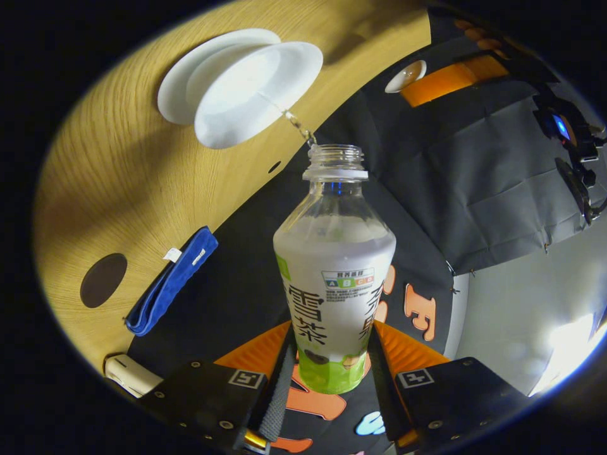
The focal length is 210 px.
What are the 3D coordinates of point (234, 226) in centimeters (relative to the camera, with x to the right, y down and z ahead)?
(-20.6, -0.4, 57.7)

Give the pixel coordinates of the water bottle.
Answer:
[332, 279]

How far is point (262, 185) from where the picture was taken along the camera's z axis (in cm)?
67.7

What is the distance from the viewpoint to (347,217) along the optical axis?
0.083m

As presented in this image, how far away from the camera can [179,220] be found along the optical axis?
1.024 feet

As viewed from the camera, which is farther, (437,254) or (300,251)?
(437,254)

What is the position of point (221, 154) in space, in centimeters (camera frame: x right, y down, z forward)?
(-12.9, -12.6, 27.6)

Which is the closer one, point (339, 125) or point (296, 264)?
point (296, 264)

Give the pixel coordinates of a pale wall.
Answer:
[523, 304]

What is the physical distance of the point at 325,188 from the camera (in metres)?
0.090

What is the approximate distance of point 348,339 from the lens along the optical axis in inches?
3.83

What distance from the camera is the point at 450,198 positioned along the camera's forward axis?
32.67 inches

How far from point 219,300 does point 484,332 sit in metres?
2.019

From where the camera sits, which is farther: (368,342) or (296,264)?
(368,342)

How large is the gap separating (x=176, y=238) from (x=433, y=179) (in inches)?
41.11

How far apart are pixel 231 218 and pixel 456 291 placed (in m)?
1.537

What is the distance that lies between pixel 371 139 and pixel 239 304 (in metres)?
0.895

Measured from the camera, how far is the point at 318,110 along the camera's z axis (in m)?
0.477

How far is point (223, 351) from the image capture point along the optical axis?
1.223ft
